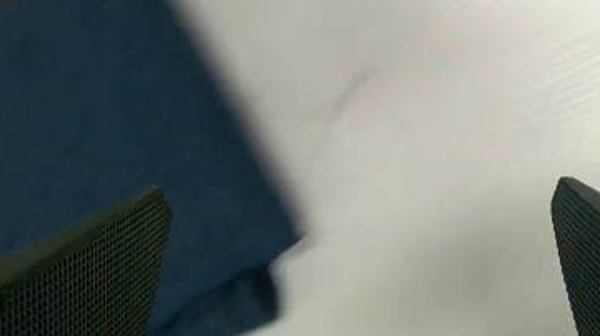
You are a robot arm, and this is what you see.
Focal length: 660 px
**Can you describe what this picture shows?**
A blurry close view of dark blue fabric lying on a white surface, with two dark, textured gripper fingers at the lower edges.

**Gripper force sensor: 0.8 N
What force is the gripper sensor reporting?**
The gripper force sensor reads 0.8 N.

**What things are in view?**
Dark blue fabric, a white surface, two gripper fingers

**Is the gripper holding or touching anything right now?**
The gripper is open and doesn't appear to be holding anything.

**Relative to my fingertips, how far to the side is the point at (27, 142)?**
21.1 centimetres left.

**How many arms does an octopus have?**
Eight arms

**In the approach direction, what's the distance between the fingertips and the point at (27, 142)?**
~16.5 centimetres.

